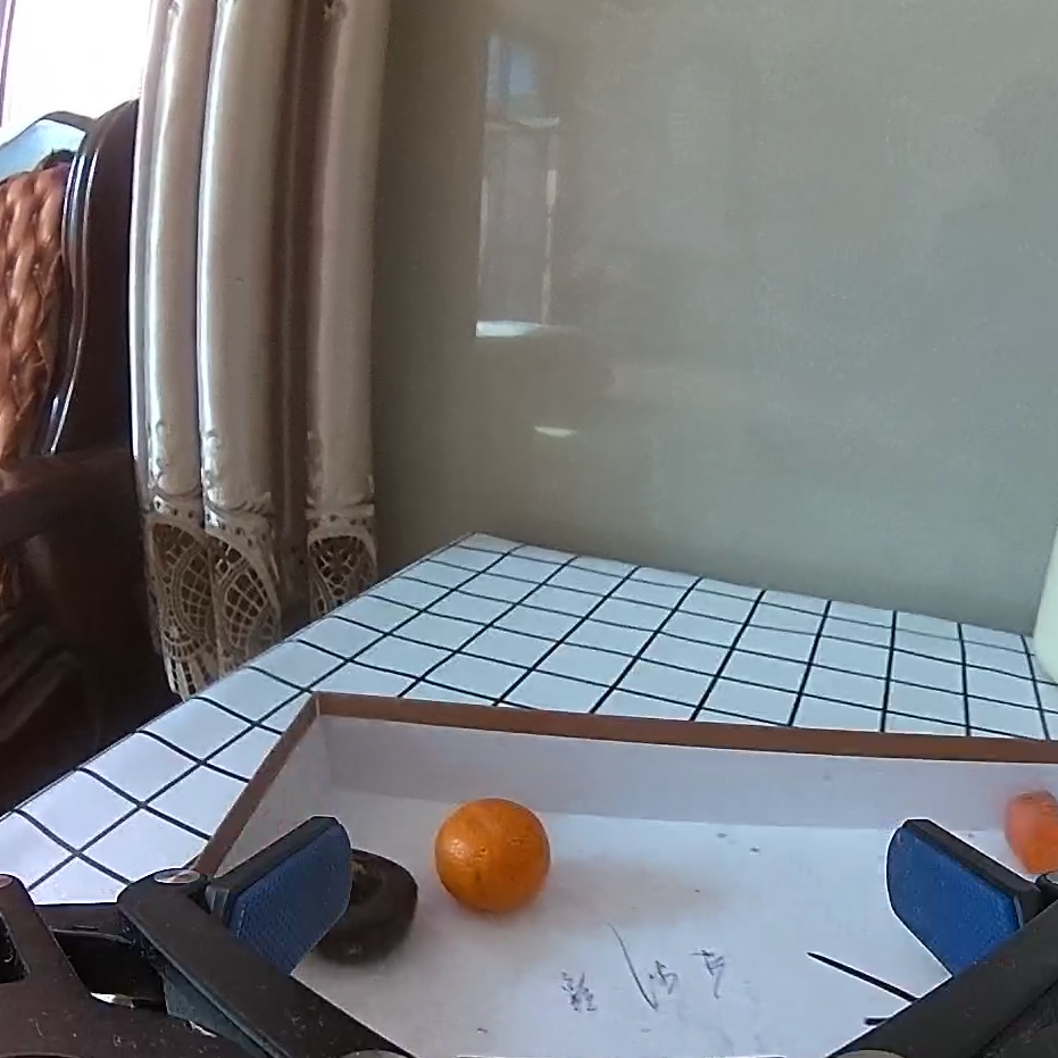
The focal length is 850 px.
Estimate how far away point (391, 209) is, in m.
0.629
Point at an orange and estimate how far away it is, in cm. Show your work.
Pixel: (493, 856)
Endpoints: (434, 855), (549, 855)
Apparent size = 549 - 434 = 115 px
True size ≈ 3.8 cm
Distance = focal length × true size / apparent size = 850 × 3.8 / 115 = 28.1 cm
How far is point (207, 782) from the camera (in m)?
0.335
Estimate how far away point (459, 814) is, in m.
0.281
